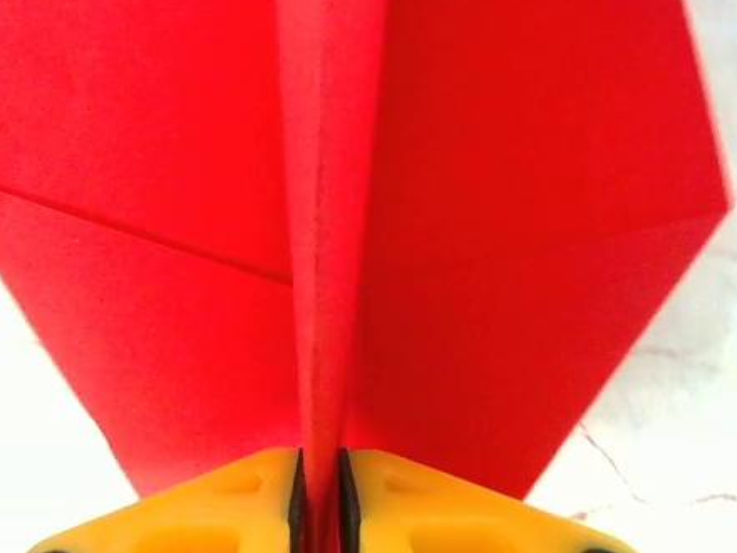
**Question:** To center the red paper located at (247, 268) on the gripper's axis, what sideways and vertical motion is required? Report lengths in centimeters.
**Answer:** left 1.2 centimeters / up 2.2 centimeters

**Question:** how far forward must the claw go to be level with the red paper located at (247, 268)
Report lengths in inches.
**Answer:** 0.9 inches

